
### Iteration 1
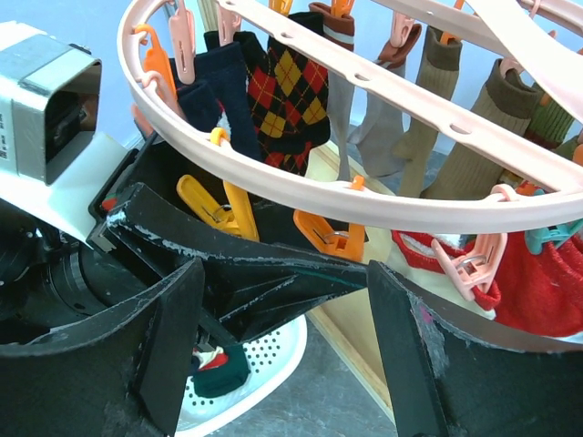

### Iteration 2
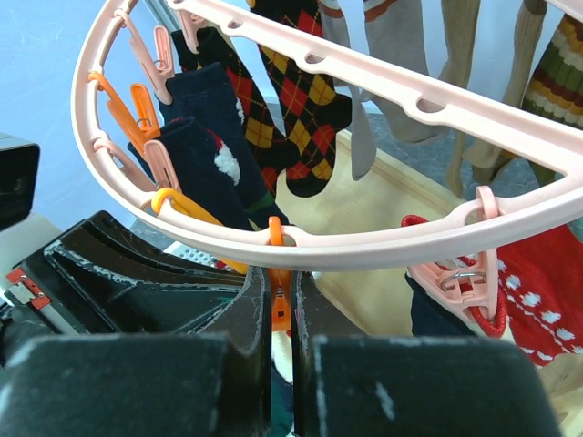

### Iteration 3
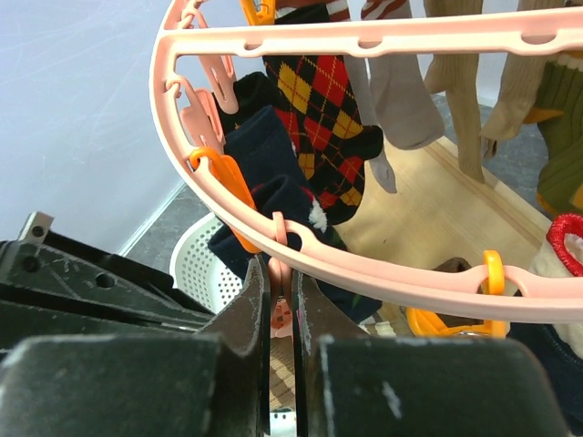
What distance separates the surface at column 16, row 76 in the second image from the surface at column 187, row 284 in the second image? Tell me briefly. About 0.621 meters apart.
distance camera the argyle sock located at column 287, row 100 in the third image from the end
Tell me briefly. About 0.428 meters from the camera.
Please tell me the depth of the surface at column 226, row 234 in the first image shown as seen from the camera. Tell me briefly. That's 0.165 meters.
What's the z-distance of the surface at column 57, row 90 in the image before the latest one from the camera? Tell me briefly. Depth: 0.631 meters.
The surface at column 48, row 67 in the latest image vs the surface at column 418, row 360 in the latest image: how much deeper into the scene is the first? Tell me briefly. The surface at column 48, row 67 in the latest image is 0.546 meters farther back.
